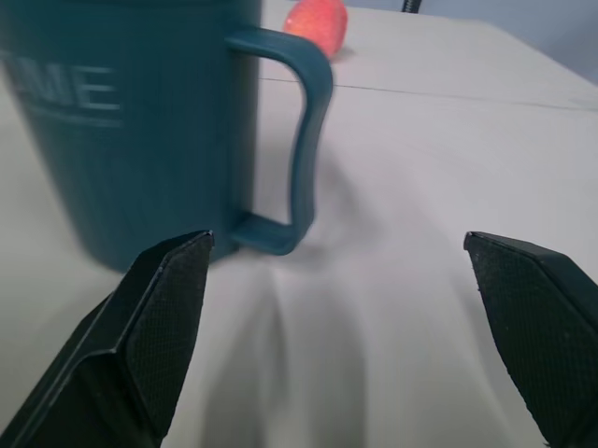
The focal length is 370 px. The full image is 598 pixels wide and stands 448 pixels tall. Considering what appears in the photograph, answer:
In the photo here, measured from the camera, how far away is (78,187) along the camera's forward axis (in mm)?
112

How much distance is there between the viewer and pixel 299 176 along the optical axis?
12.2cm

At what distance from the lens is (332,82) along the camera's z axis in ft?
0.385

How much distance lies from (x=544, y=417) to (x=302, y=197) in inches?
3.39

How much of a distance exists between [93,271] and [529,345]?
0.468ft

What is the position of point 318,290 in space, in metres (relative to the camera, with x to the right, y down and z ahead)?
(0.009, 0.026, 0.143)

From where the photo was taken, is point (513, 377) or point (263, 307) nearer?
point (513, 377)

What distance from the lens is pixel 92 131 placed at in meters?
0.098

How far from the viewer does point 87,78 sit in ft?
0.292

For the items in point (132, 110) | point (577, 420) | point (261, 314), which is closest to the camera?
point (577, 420)

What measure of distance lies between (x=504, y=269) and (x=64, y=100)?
0.377 feet

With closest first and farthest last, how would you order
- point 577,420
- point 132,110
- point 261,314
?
point 577,420 < point 132,110 < point 261,314

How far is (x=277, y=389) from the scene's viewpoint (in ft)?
0.369

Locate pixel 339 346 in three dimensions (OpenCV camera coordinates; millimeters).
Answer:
(15, 42, 125)

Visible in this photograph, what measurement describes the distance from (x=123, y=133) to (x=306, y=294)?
83 millimetres

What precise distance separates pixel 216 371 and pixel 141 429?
0.053 m

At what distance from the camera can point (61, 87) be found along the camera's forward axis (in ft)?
0.297

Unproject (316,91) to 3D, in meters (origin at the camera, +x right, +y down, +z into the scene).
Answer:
(0.007, -0.040, 0.110)

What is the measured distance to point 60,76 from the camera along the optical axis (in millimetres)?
89

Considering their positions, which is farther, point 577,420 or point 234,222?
point 234,222

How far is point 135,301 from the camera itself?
6.3 centimetres

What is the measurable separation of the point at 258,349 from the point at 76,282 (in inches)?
2.94

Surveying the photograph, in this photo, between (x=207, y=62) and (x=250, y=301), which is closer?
(x=207, y=62)
